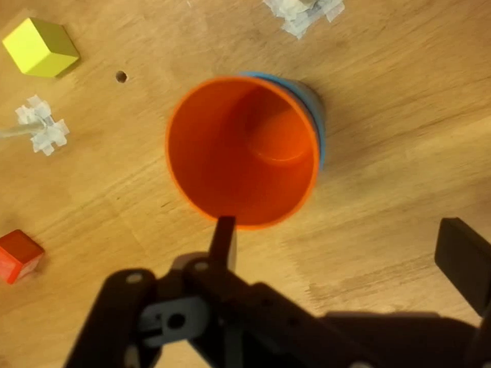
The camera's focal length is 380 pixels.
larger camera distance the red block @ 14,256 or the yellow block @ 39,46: the red block
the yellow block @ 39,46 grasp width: 0.044 m
